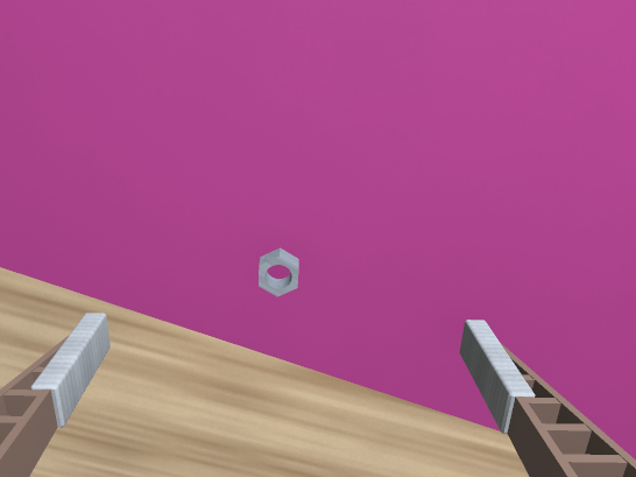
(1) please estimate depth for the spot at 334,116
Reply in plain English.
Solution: Roughly 0.111 metres from the viewpoint.
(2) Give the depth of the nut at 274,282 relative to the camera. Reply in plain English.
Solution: The depth is 0.124 metres.
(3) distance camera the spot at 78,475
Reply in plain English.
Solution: Estimated at 0.152 metres.
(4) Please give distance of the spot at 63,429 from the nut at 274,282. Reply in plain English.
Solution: Just about 0.080 metres.
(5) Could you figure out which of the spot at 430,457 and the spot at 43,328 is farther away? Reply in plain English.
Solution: The spot at 430,457 is more distant.
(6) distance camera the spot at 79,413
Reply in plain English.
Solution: Approximately 0.142 metres.
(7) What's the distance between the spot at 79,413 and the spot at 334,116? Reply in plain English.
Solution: 0.111 metres or so.
